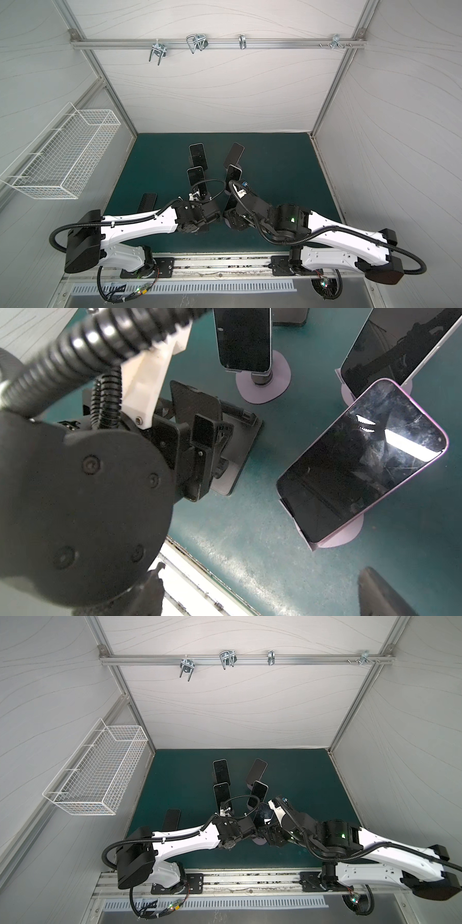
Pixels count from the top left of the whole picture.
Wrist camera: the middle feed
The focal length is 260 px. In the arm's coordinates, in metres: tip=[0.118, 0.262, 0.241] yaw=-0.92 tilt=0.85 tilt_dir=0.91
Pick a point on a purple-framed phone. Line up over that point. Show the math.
Purple-framed phone: pixel (360, 461)
Where the gripper would land: (312, 551)
Offset right in the picture ≈ 0.054 m
Offset up in the picture ≈ 0.069 m
Picture right, in the arm's axes = (cos(yaw), sin(yaw)) = (cos(-0.92), sin(-0.92)) = (0.606, -0.796)
Picture up, in the arm's axes = (-sin(yaw), cos(yaw)) = (0.796, 0.606)
Move = offset right · picture right + offset up · picture up = 0.054 · (0.606, -0.796) + 0.069 · (0.796, 0.606) = (0.088, -0.001) m
New position = tip + move = (0.118, 0.262) + (0.088, -0.001) = (0.206, 0.261) m
Length of the move = √(0.088² + (-0.001)²) = 0.088 m
Already lined up (within 0.02 m)? 0.088 ≥ 0.02, so no
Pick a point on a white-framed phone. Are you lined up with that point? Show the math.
White-framed phone: pixel (412, 316)
Where the gripper would land: (312, 551)
Offset right in the picture ≈ 0.107 m
Offset up in the picture ≈ 0.176 m
Picture right, in the arm's axes = (cos(yaw), sin(yaw)) = (cos(-0.92), sin(-0.92)) = (0.606, -0.796)
Picture up, in the arm's axes = (-sin(yaw), cos(yaw)) = (0.796, 0.606)
Move = offset right · picture right + offset up · picture up = 0.107 · (0.606, -0.796) + 0.176 · (0.796, 0.606) = (0.205, 0.021) m
New position = tip + move = (0.118, 0.262) + (0.205, 0.021) = (0.323, 0.283) m
Length of the move = √(0.205² + 0.021²) = 0.206 m
Lined up (within 0.02 m)? 0.206 ≥ 0.02, so no
